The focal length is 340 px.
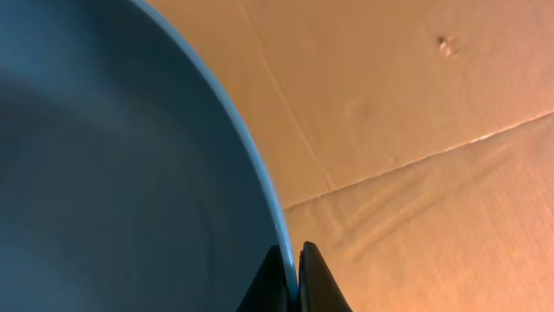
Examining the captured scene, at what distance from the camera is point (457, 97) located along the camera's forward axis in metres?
0.359

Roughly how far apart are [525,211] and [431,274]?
138 millimetres

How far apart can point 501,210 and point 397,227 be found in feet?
0.397

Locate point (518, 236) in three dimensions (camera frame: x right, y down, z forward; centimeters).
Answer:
(27.9, 9.2, 37.8)

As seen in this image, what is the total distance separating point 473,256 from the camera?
406mm

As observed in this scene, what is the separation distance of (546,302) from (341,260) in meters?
0.245

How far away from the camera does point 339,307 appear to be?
6.2cm

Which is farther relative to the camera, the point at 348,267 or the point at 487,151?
the point at 348,267

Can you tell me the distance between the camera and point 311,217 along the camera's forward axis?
0.484 m

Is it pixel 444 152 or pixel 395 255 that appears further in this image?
pixel 395 255

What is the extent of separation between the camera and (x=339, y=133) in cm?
42.9

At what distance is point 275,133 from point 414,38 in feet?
0.687

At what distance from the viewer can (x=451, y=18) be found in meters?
0.340

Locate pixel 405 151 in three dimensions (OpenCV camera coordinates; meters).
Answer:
(0.156, -0.006, 0.401)

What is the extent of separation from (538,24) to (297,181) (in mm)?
321

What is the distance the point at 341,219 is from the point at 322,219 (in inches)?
1.12

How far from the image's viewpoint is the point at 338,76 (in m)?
0.407

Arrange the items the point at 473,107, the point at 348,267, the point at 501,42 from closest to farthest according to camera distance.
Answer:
the point at 501,42 < the point at 473,107 < the point at 348,267

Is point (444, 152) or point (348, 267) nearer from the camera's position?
point (444, 152)

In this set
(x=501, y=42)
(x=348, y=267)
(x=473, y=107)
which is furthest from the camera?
(x=348, y=267)

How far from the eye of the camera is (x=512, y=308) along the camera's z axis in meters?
0.403

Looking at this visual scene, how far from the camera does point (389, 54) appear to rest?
37.5 centimetres

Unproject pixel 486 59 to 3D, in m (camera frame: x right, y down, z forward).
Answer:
(0.218, -0.100, 0.338)
